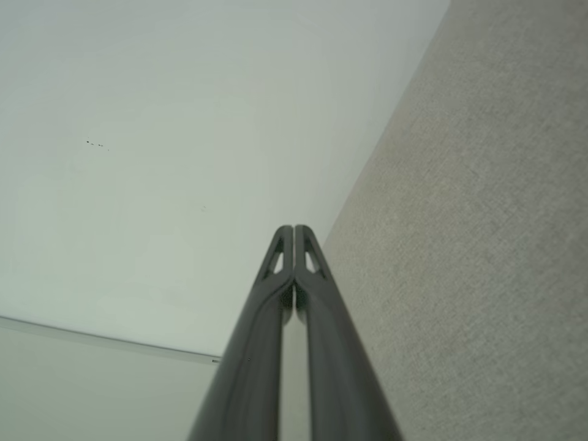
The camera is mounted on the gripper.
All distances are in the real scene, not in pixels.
What distance separates the spot at pixel (187, 371) from the spot at pixel (147, 262)? Use a full sentence.

The vector from the spot at pixel (187, 371) to the spot at pixel (147, 262) has a length of 483 mm.

Which is the more distant of the spot at pixel (481, 174) and the spot at pixel (97, 309)? Use a full sentence.

Of the spot at pixel (481, 174) and the spot at pixel (97, 309), the camera is farther from the spot at pixel (97, 309).

Tell me how far into the scene the spot at pixel (480, 27) sits, measured from the camera. Use a full sentence.

In this image, the depth of the spot at pixel (480, 27) is roughly 241 mm.

I'd like to know which is nearer the camera: the spot at pixel (187, 371) or the spot at pixel (147, 262). Use a full sentence.

Depth-wise, of the spot at pixel (187, 371) and the spot at pixel (147, 262), the nearer is the spot at pixel (147, 262).

How far away does the spot at pixel (48, 144) sit from the point where this was shot? Use a full sentence.

As far as I can tell, the spot at pixel (48, 144) is 619 mm from the camera.

